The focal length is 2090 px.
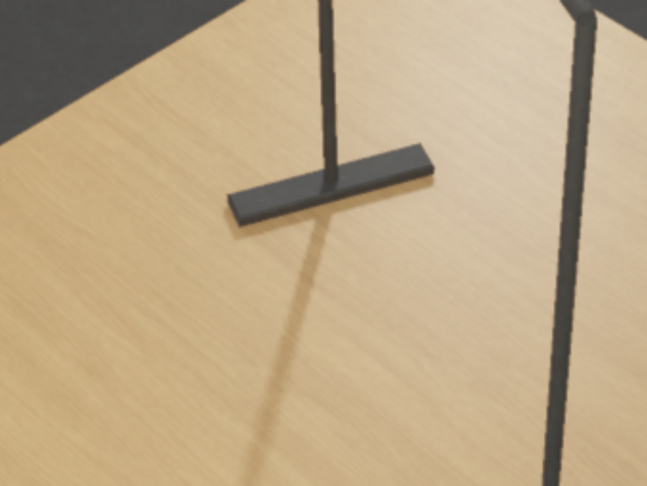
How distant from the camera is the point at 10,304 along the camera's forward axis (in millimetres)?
1537

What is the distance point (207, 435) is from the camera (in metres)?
1.445

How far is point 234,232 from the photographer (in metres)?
1.583

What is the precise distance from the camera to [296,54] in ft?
5.670

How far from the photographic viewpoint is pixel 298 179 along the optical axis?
160.5 centimetres

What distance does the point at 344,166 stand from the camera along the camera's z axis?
1.614m

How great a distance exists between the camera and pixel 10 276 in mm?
1558
